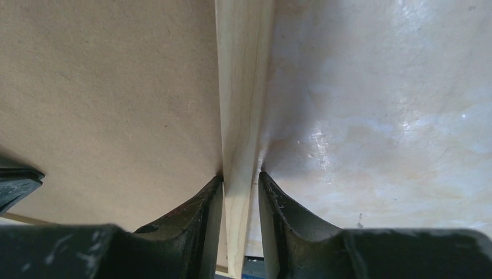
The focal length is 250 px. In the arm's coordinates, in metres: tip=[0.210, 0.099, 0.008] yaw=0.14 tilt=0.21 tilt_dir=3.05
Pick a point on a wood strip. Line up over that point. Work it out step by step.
Wood strip: at (243, 17)
Where the gripper would land: (239, 174)
Error right in the image: about 0.002 m
Error up in the image: about 0.091 m
Image right, in the arm's axes = (cos(yaw), sin(yaw)) = (cos(0.14), sin(0.14)) = (0.990, 0.140)
Image up, in the arm's axes = (-sin(yaw), cos(yaw)) = (-0.140, 0.990)
Move = error right * image right + error up * image up = 0.002 * (0.990, 0.140) + 0.091 * (-0.140, 0.990) = (-0.011, 0.090) m
Goal = tip + move = (0.210, 0.099) + (-0.011, 0.090) = (0.199, 0.189) m
Distance to move = sqrt((-0.011)^2 + 0.090^2) = 0.091 m
Lined up before moving (within 0.02 m)? 0.091 >= 0.02, so no
